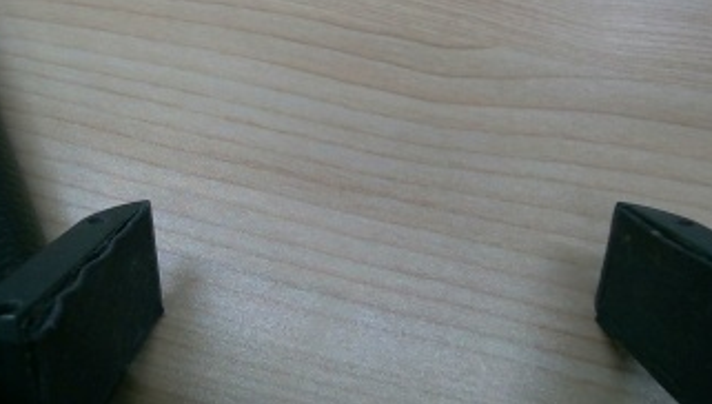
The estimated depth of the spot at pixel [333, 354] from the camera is 9.3 centimetres.
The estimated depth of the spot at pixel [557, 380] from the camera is 9.2 centimetres.
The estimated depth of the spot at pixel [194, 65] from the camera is 12.4 centimetres.
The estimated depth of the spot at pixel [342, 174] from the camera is 11.0 centimetres.
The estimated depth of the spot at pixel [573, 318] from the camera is 9.8 centimetres.
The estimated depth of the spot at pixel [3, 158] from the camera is 9.9 centimetres.
